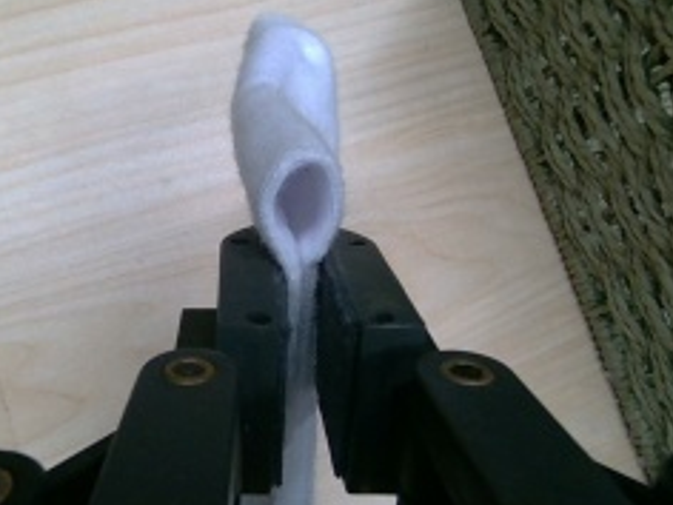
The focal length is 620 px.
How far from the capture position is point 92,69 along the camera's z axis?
211 mm

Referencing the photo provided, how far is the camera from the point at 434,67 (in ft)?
0.786

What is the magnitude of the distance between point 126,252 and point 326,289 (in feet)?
0.397

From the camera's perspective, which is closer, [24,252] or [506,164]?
[24,252]

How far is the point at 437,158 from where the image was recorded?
0.232m

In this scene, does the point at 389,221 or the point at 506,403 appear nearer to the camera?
the point at 506,403

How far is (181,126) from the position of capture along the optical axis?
0.213m

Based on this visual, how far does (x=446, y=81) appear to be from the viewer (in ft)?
0.786

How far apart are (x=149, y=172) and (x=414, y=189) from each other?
0.094m

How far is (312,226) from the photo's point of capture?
0.355ft

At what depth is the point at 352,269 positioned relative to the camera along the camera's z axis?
0.100 metres

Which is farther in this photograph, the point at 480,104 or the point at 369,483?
the point at 480,104

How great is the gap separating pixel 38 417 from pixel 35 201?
0.071 metres

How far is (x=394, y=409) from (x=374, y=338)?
0.034 feet

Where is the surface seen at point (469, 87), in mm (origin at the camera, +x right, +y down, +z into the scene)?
(48, -61, 241)

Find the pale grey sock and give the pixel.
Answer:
[295,152]

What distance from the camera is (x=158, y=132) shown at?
211 millimetres

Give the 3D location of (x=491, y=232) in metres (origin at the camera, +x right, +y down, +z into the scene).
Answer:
(0.054, -0.007, 0.231)
